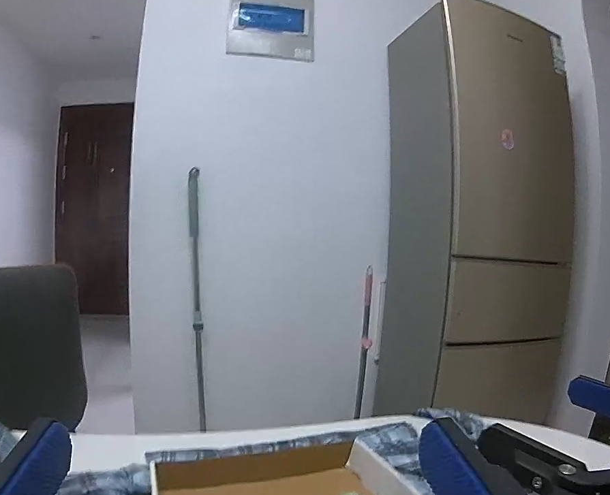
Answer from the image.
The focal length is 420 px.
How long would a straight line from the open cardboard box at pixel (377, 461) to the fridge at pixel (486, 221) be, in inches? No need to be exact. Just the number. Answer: 35
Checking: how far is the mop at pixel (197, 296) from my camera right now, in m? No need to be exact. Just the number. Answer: 1.43
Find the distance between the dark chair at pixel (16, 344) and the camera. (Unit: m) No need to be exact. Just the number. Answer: 0.86
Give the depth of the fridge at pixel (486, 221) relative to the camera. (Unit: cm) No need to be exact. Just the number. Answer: 113
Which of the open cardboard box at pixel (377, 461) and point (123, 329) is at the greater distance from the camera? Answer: point (123, 329)
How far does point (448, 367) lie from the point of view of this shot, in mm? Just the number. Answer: 1143
